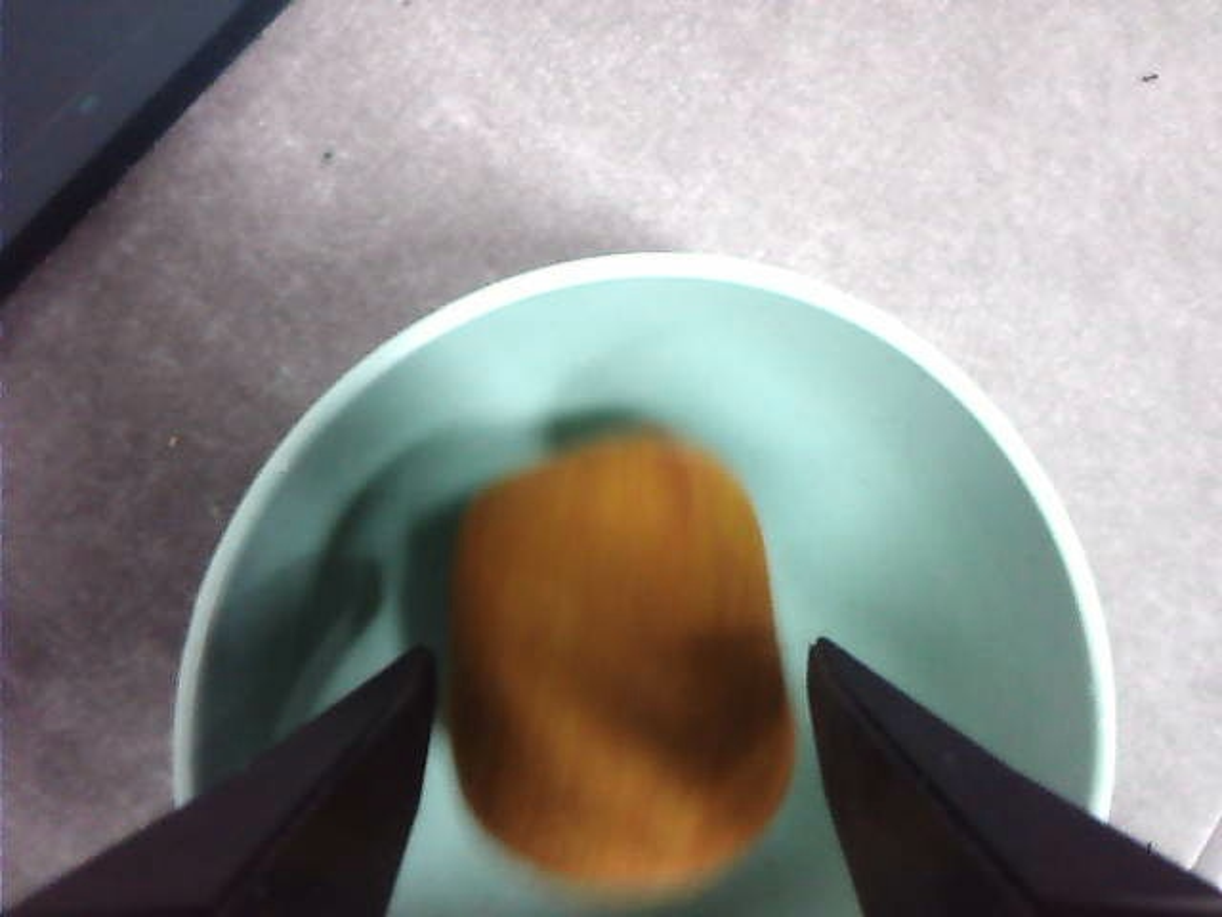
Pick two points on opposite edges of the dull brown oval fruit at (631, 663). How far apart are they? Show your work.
Physical size ≈ 4.8 cm
Edge pixels: (450, 695), (775, 639)
Size in pixels = sqrt((775 - 450)^2 + (695 - 639)^2) = 330 px
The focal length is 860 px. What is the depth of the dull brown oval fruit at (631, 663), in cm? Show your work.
Distance from the camera = focal length * physical size / size in pixels = 860 * 4.8 / 330 = 12.5 cm
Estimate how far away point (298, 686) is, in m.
0.126
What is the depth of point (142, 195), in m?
0.159
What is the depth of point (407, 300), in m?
0.165
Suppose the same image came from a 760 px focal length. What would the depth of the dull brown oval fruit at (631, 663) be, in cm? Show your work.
Distance from the camera = focal length * physical size / size in pixels = 760 * 4.8 / 330 = 11.1 cm
